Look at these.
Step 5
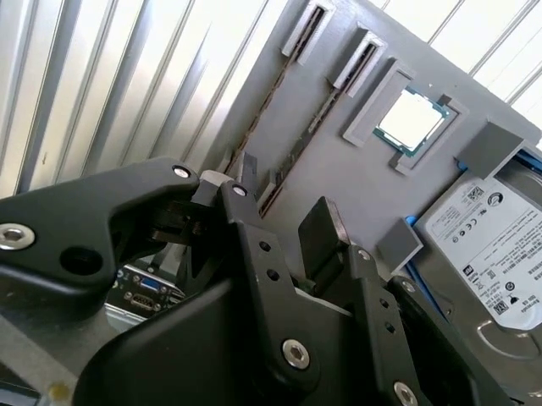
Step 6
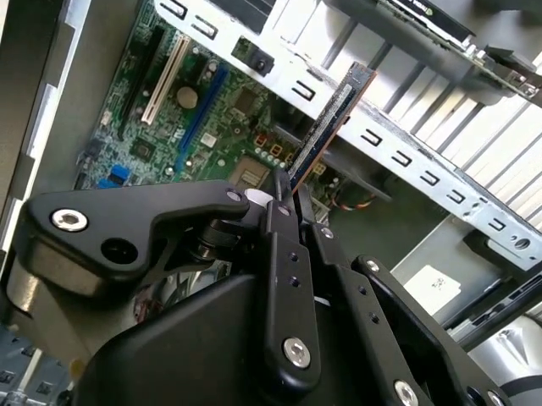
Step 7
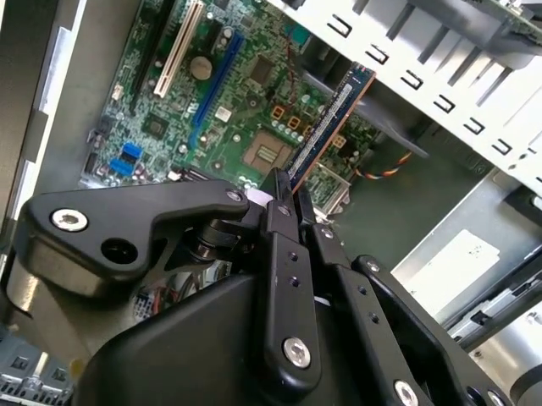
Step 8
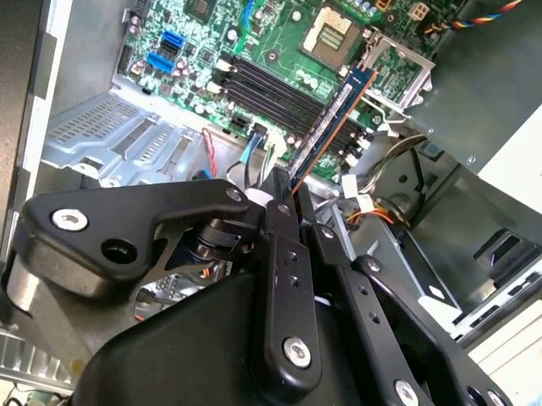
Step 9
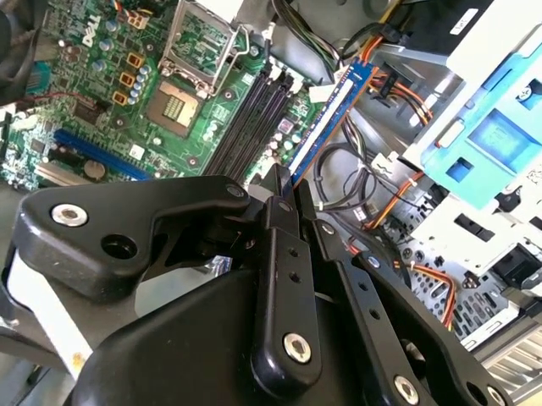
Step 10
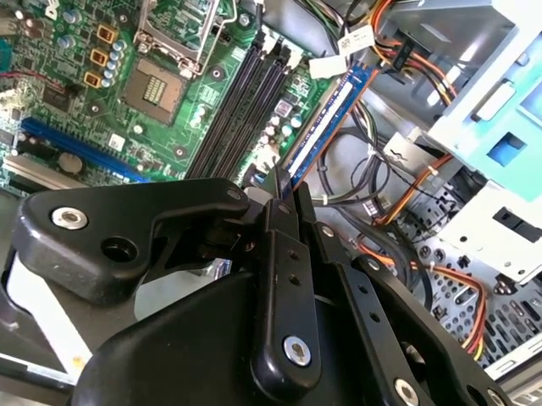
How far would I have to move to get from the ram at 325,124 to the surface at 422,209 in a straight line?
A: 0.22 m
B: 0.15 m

A

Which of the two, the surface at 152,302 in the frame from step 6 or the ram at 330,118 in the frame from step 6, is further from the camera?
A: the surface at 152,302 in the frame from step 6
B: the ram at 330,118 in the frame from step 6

A

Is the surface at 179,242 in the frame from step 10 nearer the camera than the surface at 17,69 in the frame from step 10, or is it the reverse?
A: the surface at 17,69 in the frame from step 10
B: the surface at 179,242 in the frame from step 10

B

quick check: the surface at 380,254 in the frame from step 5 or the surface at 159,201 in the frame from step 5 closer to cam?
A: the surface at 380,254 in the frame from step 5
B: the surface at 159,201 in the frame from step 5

B

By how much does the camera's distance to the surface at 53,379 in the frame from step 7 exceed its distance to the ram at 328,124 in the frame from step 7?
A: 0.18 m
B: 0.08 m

A

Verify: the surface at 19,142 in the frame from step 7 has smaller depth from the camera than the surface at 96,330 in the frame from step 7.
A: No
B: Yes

A

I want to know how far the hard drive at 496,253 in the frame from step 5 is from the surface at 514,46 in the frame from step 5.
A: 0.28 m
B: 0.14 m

B

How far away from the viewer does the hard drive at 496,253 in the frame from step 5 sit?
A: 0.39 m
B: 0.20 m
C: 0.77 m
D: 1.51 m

B

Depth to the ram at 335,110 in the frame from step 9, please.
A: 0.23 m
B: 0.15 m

B

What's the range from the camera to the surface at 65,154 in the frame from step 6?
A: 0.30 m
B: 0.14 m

A

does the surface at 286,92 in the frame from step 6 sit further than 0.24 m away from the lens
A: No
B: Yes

A

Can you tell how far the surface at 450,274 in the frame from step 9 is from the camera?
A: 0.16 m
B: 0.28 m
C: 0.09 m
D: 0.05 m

B

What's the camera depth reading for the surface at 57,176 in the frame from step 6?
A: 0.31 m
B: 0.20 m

A

